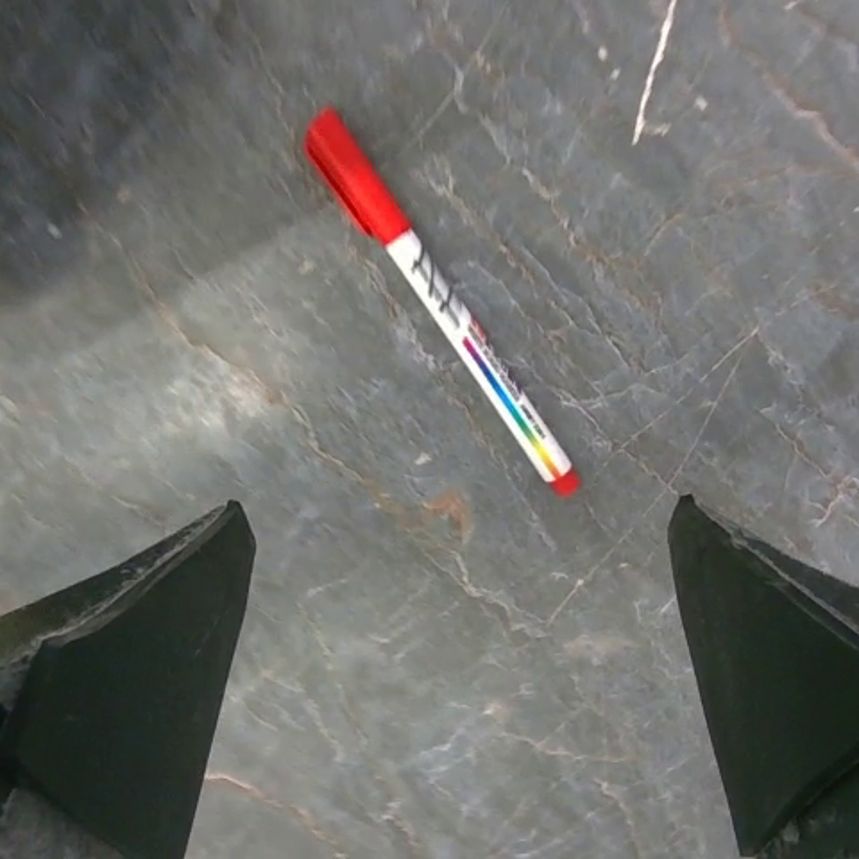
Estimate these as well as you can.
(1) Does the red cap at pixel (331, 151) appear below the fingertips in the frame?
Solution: No.
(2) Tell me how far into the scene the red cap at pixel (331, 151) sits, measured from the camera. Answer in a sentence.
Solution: The red cap at pixel (331, 151) sits 22.6 centimeters from the camera.
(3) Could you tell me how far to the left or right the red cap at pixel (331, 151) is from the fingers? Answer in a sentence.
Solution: The left-right offset of the red cap at pixel (331, 151) with respect to the end effector is 3.9 centimeters to the left.
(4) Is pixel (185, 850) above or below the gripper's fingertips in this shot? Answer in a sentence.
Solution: In the shot, pixel (185, 850) is below the gripper's fingertips.
